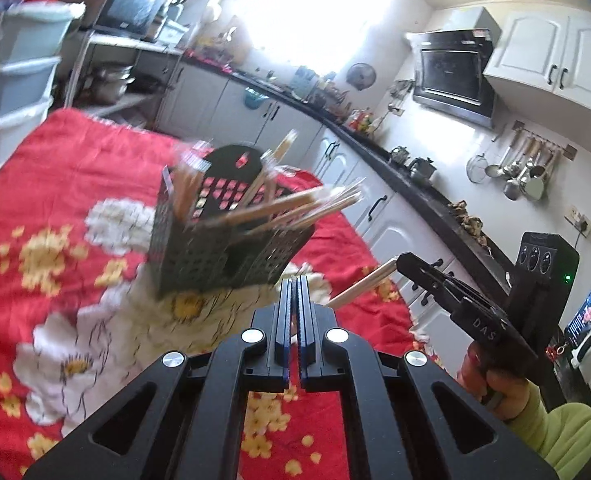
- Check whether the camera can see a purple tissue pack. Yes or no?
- no
- is the spot at pixel x=77, y=265 nearer to camera compared to the spot at pixel x=317, y=27
Yes or no?
- yes
- Which object, the perforated black utensil basket at pixel x=225, y=250 or the spot at pixel x=143, y=347, has more distance to the camera? Answer in a sentence.
- My answer is the perforated black utensil basket at pixel x=225, y=250.
